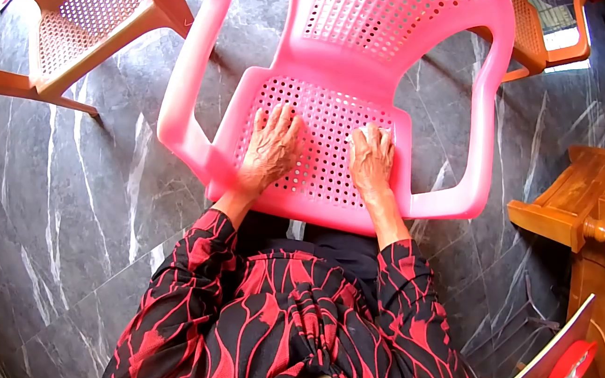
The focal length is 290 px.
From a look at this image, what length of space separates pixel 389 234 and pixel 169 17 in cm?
62.9

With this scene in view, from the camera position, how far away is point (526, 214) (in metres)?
0.888

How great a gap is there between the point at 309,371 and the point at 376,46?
1.689 feet

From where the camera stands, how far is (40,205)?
78.4 centimetres

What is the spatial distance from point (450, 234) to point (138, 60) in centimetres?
127.9

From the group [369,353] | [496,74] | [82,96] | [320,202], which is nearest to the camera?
[369,353]

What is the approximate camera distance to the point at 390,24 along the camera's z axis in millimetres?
421

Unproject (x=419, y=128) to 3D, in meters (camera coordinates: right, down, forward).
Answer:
(0.404, -0.214, 0.924)

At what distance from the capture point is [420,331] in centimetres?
31.4

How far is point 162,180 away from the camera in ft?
2.713

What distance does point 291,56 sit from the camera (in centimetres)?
51.3

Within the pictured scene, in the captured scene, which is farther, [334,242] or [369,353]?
[334,242]

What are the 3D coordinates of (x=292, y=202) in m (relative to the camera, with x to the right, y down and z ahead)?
(-0.018, 0.024, 0.506)

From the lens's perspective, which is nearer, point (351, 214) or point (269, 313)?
point (269, 313)

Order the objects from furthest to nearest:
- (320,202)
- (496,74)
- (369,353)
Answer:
1. (320,202)
2. (496,74)
3. (369,353)

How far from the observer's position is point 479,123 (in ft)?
1.248

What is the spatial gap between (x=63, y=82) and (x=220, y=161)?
1.607 feet

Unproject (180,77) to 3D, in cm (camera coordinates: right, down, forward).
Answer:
(-13.7, -13.2, 29.4)

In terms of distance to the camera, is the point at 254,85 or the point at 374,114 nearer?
the point at 254,85

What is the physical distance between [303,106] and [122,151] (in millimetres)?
644

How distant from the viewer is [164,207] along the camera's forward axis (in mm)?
839

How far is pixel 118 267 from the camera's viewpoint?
33.34 inches

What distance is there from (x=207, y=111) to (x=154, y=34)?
361mm
